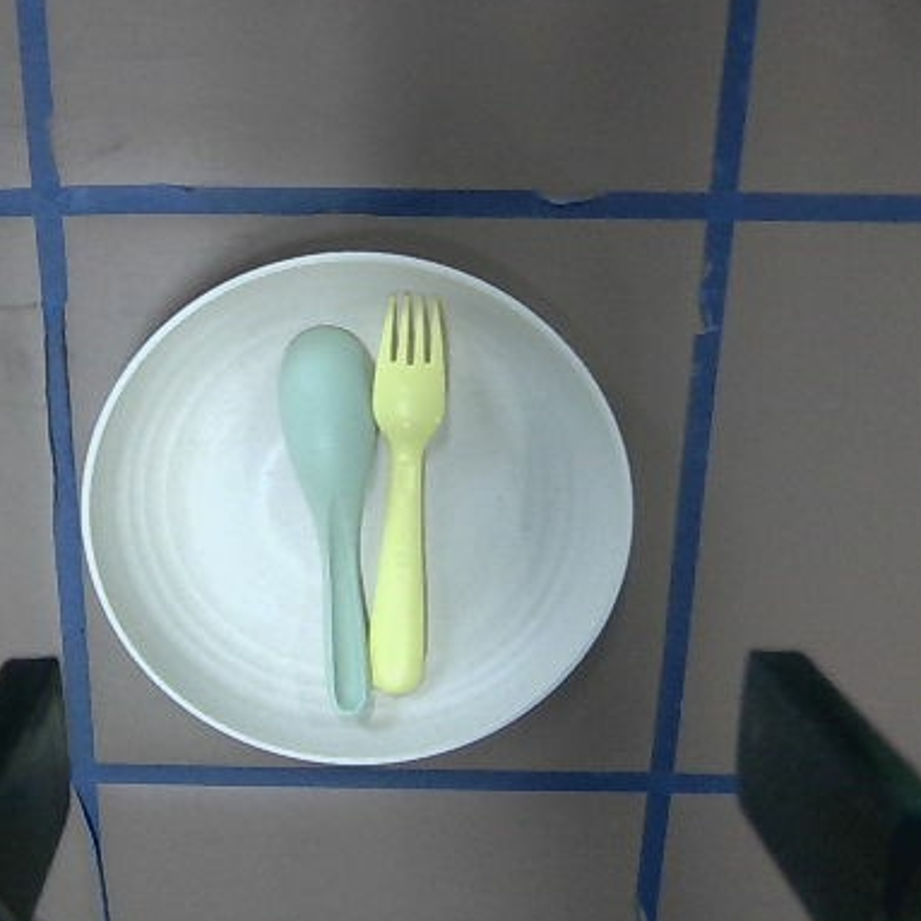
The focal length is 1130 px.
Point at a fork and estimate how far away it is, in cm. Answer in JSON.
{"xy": [410, 361], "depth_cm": 39.6}
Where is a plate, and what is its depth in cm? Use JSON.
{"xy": [195, 525], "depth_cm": 42.6}
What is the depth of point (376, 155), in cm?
38.9
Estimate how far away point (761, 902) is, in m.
0.477
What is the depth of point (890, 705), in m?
0.448
